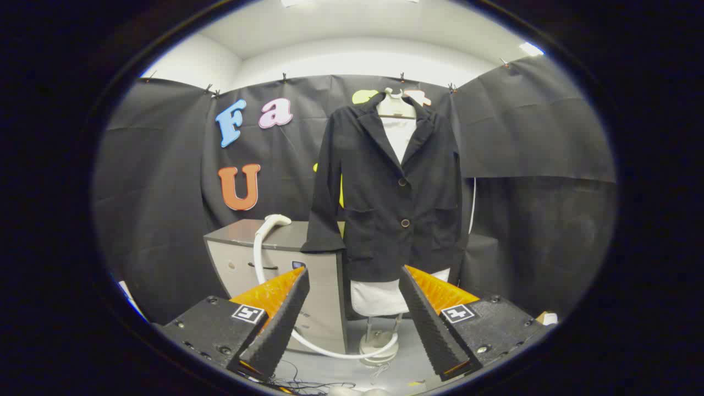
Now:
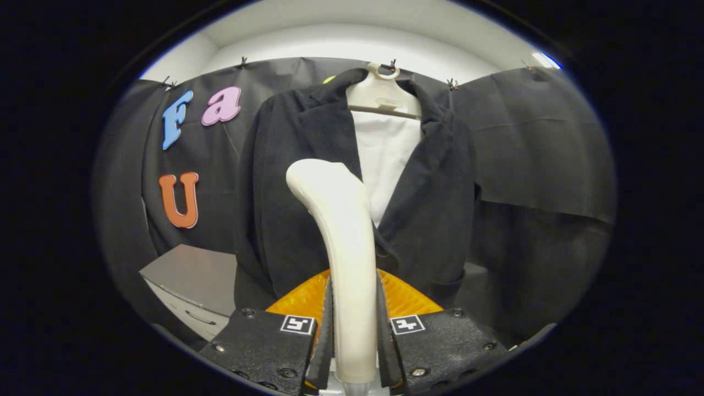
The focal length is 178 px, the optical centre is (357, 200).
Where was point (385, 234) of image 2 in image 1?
[403, 174]
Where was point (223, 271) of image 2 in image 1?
[289, 227]
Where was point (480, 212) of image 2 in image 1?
[486, 189]
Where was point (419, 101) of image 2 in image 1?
[415, 109]
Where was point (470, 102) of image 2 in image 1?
[466, 100]
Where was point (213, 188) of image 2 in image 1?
[273, 175]
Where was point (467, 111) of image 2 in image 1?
[464, 109]
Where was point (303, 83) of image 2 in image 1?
[338, 96]
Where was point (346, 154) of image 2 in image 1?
[381, 138]
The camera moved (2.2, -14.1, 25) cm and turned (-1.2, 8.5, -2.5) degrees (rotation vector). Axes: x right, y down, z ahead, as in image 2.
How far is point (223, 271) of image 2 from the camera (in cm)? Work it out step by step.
Same point in image 1: (289, 227)
Lens distortion: too large to triangulate
Depth: about 35.2 cm
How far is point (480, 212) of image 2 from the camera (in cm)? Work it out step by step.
Same point in image 1: (486, 189)
Lens distortion: too large to triangulate
Depth: about 74.9 cm
